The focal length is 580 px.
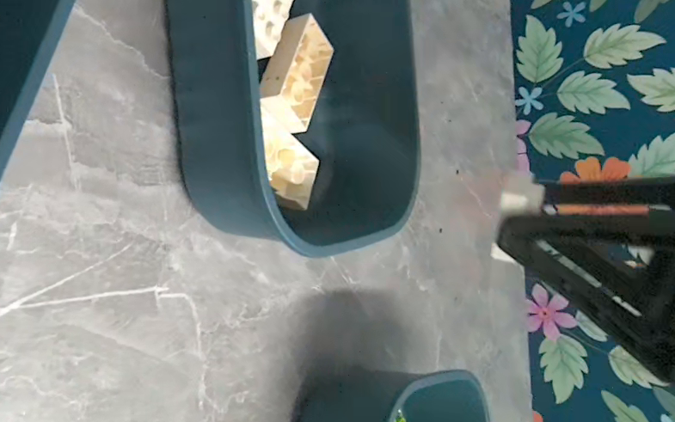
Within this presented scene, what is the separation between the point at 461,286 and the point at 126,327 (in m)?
0.409

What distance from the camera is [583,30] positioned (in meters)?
0.764

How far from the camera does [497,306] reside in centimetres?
70.2

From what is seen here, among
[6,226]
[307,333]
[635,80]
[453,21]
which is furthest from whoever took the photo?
[635,80]

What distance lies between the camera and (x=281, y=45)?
353 mm

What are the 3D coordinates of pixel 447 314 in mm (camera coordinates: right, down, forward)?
(91, 88, 593)

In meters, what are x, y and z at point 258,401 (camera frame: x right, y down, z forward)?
(-0.050, 0.107, 0.356)

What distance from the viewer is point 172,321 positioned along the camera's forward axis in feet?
0.970

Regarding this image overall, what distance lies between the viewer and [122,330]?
26.8 cm

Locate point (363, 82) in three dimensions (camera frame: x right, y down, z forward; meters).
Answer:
(0.013, -0.080, 0.399)

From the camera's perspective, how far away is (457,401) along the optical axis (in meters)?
0.469

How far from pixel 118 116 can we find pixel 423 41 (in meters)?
0.368

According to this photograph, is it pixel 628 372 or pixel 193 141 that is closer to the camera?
pixel 193 141

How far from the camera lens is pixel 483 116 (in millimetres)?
686

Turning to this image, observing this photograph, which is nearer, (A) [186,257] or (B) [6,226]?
(B) [6,226]

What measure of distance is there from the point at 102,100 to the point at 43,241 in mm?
71

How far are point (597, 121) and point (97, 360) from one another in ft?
2.173

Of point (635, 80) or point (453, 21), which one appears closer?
point (453, 21)

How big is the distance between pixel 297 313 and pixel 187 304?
10.1 centimetres

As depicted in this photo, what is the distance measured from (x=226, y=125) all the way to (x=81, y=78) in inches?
2.83

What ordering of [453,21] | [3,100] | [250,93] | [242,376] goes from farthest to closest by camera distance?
[453,21] > [242,376] > [250,93] > [3,100]

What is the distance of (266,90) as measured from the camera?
0.337 meters

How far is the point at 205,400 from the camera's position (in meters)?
0.317
